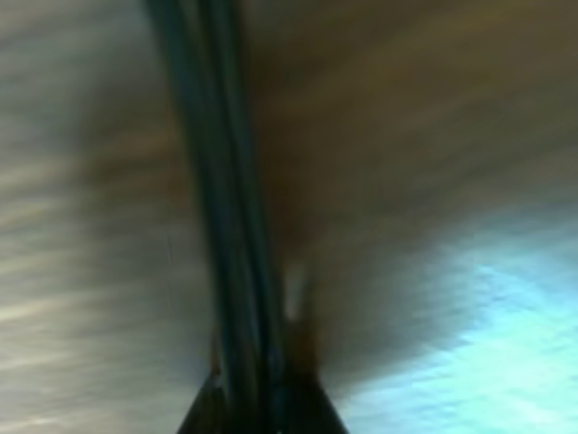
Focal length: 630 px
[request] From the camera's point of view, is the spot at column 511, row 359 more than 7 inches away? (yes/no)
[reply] no
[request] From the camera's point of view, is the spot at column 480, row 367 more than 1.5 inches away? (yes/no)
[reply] yes
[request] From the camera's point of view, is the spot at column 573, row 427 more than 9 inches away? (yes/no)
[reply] no
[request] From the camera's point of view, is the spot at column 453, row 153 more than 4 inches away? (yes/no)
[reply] no
